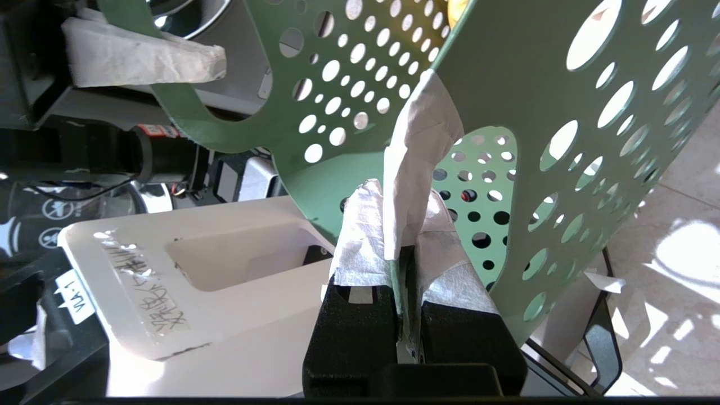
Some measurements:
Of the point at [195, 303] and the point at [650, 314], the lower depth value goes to the point at [195, 303].
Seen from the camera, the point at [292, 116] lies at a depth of 25 cm.
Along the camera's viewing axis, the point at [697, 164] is 60 cm out.
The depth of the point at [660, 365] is 62 cm.
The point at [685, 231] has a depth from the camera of 61 cm.
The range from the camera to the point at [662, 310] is 62 cm.
